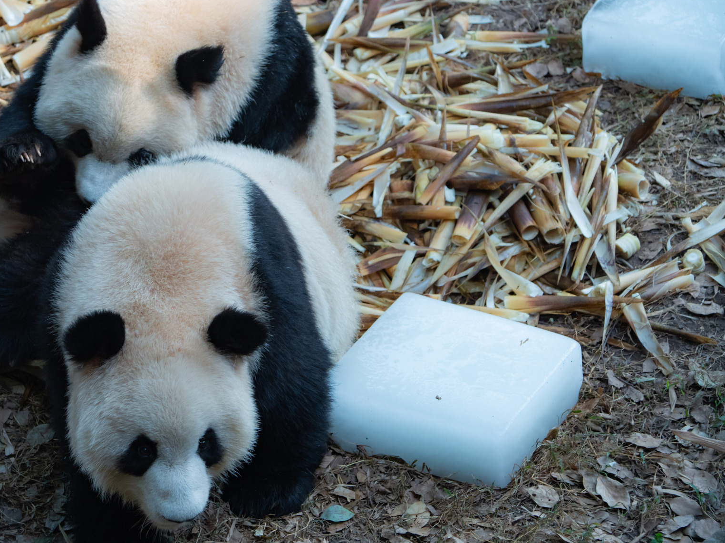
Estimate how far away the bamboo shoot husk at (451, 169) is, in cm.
392.8
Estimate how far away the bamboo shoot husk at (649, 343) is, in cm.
330.1
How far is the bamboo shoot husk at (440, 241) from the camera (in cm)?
374.6
